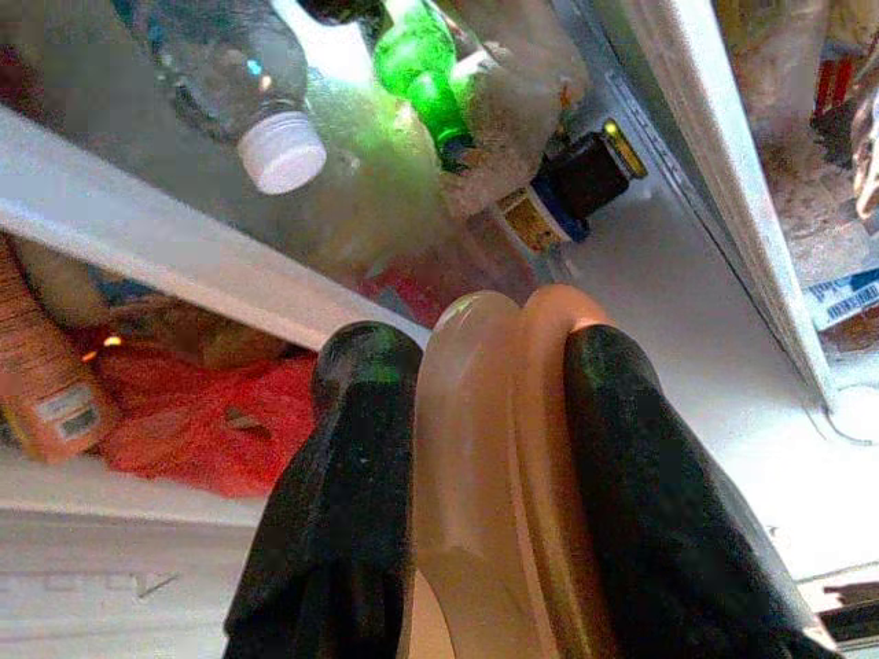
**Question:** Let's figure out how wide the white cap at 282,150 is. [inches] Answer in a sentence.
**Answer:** The white cap at 282,150 measures 1.1in across.

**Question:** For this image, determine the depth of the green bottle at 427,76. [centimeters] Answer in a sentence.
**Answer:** Relative to the camera, the green bottle at 427,76 sits at a depth of 42.2cm.

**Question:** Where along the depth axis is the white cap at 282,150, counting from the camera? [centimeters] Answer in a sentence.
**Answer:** Measured from the camera, the white cap at 282,150 is 19.8cm away.

